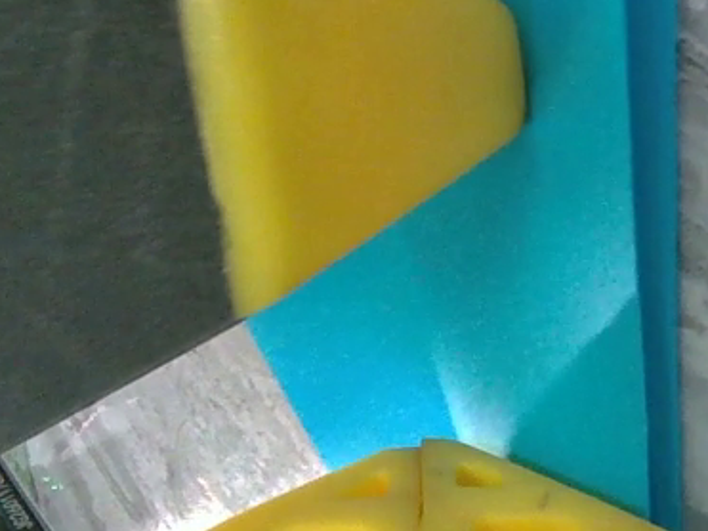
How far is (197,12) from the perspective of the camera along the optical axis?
59mm

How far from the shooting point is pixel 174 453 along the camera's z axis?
0.196 meters

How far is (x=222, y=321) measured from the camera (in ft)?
0.213

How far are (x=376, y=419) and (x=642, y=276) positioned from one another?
0.055 m

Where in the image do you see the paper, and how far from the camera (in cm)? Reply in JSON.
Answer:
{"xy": [563, 295], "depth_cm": 8.4}

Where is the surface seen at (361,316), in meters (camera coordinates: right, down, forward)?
(0.001, 0.007, 0.114)

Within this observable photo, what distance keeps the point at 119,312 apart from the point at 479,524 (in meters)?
0.039

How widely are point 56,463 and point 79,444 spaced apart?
3.8cm

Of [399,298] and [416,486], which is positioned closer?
[416,486]

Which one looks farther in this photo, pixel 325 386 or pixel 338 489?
pixel 325 386

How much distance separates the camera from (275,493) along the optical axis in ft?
0.523

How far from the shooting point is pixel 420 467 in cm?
8.5

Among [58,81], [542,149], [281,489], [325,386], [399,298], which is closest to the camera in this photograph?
[58,81]

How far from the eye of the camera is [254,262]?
6.3 centimetres

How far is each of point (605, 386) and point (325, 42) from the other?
0.049 metres

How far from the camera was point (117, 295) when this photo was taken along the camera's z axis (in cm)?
6.4

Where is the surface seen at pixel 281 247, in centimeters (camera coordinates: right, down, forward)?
(-0.6, -0.2, 6.3)

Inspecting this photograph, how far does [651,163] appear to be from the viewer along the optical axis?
0.072 m
